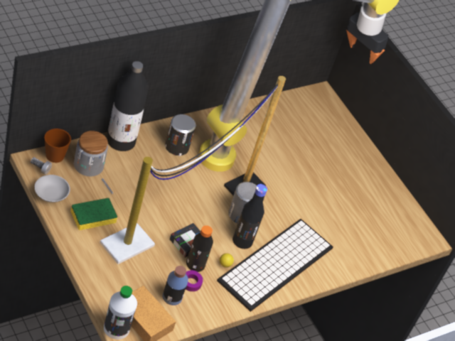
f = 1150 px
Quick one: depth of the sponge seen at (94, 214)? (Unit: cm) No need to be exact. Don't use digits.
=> three hundred nineteen centimetres
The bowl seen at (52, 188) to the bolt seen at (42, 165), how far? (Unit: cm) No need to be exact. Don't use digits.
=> eight centimetres
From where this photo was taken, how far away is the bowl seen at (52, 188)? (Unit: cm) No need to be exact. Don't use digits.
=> three hundred twenty-five centimetres
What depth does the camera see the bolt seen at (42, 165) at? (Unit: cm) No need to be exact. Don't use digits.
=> three hundred twenty-seven centimetres
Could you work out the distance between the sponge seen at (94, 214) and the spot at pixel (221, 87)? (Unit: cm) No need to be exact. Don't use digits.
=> sixty-three centimetres
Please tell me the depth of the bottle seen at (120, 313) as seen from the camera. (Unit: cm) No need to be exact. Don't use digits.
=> two hundred eighty-eight centimetres
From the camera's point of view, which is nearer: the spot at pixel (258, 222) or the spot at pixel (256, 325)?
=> the spot at pixel (258, 222)
